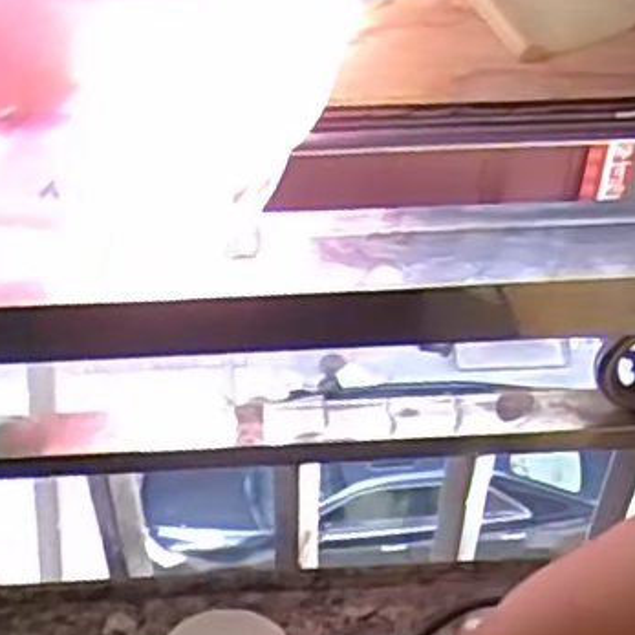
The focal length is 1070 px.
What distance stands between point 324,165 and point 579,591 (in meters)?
0.402

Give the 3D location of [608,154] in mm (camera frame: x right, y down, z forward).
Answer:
(208, -116, 761)

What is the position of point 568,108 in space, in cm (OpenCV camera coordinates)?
(17.8, -14.9, 75.8)

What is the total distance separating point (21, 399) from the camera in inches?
43.43

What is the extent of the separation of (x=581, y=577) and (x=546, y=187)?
1.354 feet

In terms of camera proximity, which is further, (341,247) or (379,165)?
(379,165)

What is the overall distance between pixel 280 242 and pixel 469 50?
0.788 ft

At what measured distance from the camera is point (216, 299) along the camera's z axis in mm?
622

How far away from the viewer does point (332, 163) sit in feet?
2.470

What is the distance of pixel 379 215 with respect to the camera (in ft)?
2.198

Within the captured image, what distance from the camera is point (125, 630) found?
0.795 metres

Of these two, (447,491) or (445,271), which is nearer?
(445,271)

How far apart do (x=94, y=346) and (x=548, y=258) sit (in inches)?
11.07

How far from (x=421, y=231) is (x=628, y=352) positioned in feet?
0.545

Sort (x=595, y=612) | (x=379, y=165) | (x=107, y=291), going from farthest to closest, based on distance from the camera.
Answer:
1. (x=379, y=165)
2. (x=107, y=291)
3. (x=595, y=612)

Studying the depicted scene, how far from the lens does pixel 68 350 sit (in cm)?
64.8

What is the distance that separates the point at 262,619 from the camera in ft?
2.639

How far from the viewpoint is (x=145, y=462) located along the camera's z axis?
73.7cm

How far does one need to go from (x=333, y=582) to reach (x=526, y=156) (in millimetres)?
350

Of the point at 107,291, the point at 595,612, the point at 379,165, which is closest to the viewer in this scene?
the point at 595,612

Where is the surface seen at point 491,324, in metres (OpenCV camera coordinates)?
(0.106, 0.004, 0.655)

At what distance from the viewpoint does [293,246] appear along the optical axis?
0.657 metres

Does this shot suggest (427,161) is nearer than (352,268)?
No
